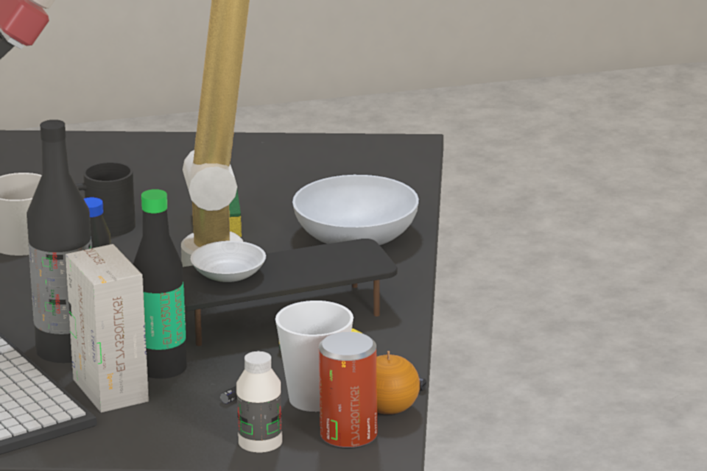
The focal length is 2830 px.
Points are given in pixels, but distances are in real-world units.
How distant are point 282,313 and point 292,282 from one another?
17.7 cm

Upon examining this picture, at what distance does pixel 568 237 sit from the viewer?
5526mm

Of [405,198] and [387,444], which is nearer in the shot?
[387,444]

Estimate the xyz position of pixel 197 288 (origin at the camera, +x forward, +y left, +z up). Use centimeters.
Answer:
(350.5, 19.3, -6.5)

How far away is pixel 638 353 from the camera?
508.3 centimetres

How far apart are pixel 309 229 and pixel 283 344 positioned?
424 mm

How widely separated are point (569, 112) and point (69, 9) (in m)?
1.09

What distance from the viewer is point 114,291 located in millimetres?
3291

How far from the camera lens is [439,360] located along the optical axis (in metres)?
5.07

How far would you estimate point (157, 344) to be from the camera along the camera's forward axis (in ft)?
11.16

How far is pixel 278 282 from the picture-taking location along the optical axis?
351.5 cm

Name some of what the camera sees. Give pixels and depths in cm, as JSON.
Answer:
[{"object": "bowl", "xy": [227, 260], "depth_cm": 356.2}, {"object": "can", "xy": [347, 390], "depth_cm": 322.5}]

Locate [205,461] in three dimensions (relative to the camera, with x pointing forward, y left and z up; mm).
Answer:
(3240, 170, -259)

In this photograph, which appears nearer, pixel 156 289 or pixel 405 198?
pixel 156 289

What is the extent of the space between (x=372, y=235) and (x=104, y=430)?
54.5 centimetres

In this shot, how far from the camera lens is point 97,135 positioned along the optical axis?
4.10 metres

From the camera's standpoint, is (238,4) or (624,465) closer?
(238,4)

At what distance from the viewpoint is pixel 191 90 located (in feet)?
20.02
